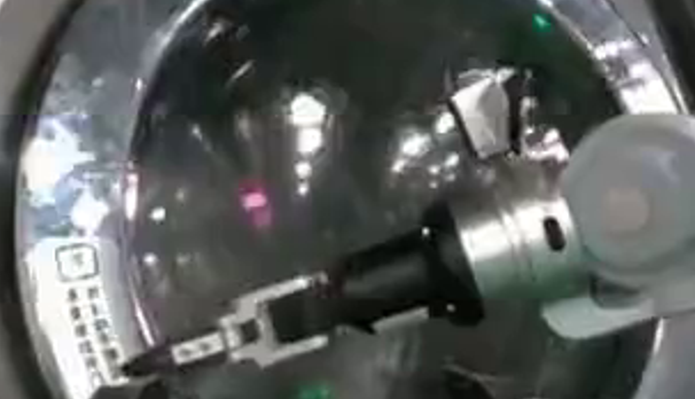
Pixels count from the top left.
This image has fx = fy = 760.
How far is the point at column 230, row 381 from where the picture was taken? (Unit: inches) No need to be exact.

20 in

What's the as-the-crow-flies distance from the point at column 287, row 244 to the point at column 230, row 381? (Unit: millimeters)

110 mm

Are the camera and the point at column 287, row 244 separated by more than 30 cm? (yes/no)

Yes

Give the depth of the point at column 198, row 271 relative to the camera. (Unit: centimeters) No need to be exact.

54 cm

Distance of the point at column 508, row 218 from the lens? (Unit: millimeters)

407 mm

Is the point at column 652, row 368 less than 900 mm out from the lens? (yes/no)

Yes

